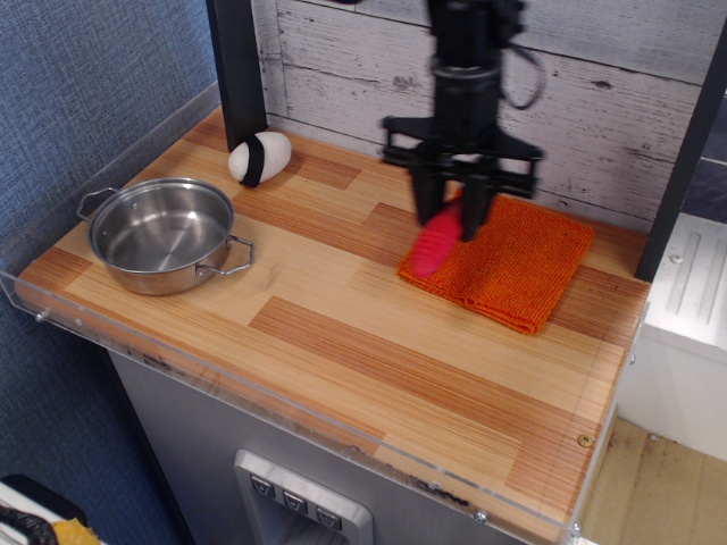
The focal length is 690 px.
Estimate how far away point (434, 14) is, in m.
0.385
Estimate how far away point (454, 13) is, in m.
0.369
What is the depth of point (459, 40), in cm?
37.6
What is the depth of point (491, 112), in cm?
41.8
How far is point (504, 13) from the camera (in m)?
0.364
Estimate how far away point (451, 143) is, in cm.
41.1
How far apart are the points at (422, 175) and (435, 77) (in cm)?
6.5
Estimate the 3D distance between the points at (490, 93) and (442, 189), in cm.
7.6
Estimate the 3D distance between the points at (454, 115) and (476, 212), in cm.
6.3
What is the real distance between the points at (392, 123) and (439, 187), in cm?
5.2
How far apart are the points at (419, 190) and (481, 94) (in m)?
0.074
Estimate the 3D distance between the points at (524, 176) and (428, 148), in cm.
6.2
